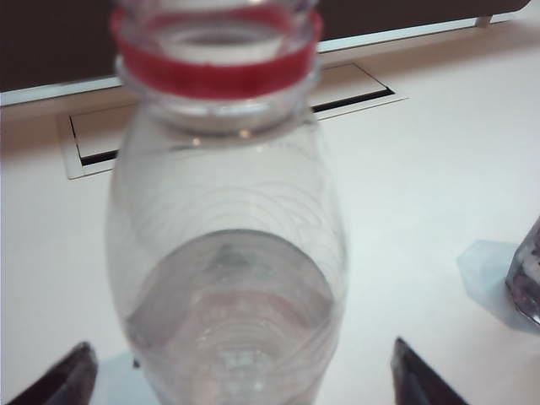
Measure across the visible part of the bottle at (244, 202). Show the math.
Actual size ~ 19.8 cm
Edge pixels: (109, 202), (337, 202)
Size in pixels = 337 - 109 = 228 px
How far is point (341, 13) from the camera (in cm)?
53.0
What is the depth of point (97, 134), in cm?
39.9
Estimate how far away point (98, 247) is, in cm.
29.5
